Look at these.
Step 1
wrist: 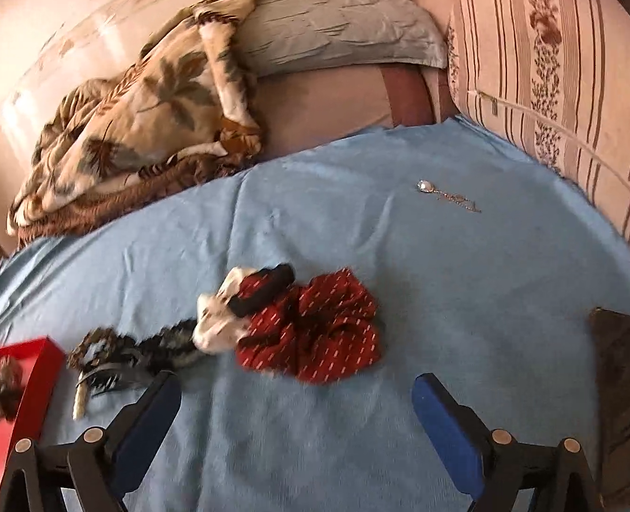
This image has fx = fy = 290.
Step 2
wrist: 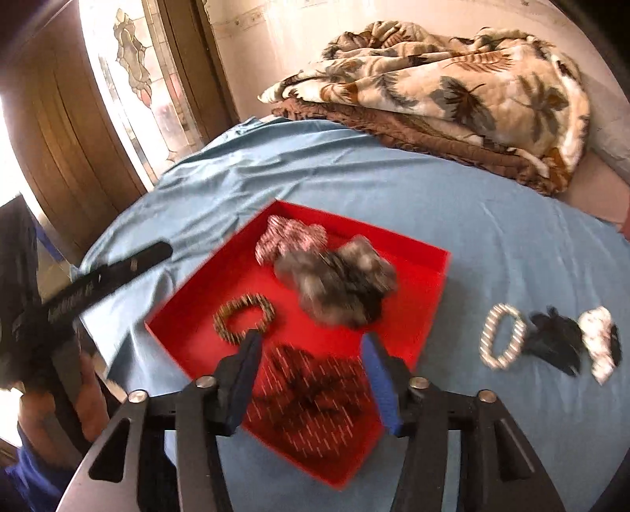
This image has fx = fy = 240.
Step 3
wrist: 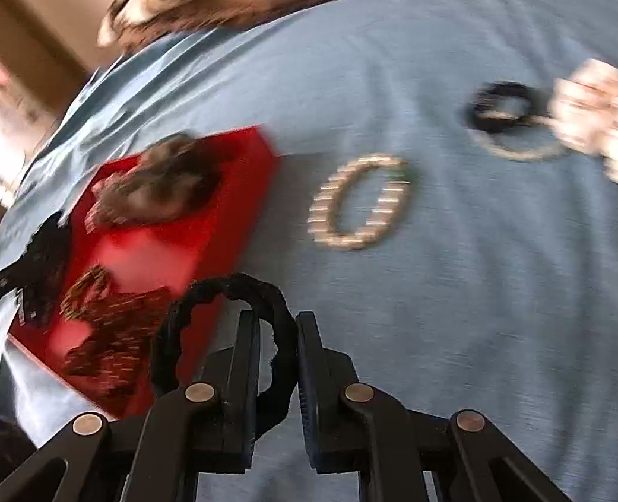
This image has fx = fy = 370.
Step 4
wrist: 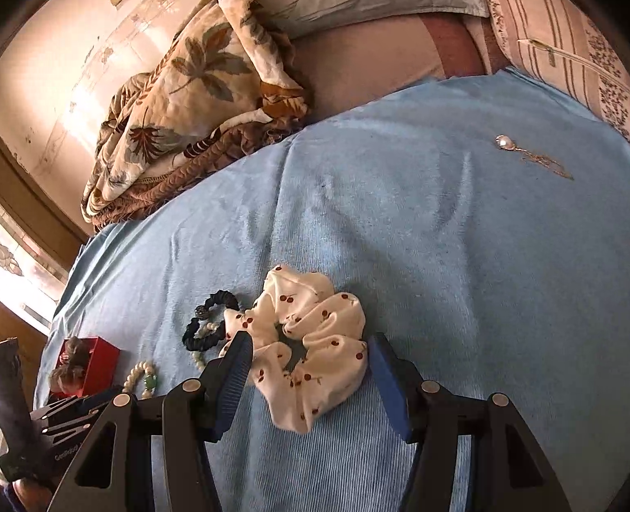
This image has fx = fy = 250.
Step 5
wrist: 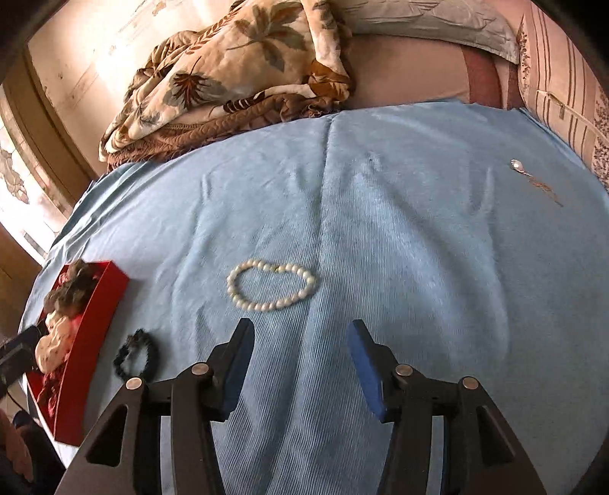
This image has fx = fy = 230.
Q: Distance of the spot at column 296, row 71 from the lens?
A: 0.322 m.
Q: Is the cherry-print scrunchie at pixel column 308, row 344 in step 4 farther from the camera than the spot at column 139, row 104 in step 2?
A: No.
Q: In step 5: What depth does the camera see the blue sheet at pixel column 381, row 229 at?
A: 0.176 m.
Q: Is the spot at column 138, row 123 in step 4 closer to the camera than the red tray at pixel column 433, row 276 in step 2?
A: No.
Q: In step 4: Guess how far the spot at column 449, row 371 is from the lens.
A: 0.101 m.
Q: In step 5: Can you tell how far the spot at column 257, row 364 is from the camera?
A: 0.139 m.
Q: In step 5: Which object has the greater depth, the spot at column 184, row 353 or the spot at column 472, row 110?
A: The spot at column 472, row 110.
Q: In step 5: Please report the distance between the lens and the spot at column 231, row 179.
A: 0.286 m.
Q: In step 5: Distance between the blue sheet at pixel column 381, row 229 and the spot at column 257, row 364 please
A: 0.134 m.
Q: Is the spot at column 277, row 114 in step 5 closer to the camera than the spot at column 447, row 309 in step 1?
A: No.
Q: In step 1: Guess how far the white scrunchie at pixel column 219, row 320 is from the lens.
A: 0.192 m.
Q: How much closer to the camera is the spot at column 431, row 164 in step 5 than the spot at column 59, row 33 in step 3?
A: 0.713 m.
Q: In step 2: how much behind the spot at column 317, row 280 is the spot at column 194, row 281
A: 0.063 m.
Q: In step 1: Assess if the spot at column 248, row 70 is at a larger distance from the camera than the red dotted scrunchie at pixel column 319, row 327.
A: Yes.
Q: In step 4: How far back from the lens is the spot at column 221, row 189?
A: 0.351 m.
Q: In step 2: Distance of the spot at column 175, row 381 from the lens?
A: 0.201 m.
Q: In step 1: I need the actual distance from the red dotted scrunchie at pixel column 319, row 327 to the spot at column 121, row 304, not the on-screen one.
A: 0.256 m.
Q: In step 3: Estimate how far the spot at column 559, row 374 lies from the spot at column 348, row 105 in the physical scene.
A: 0.258 m.
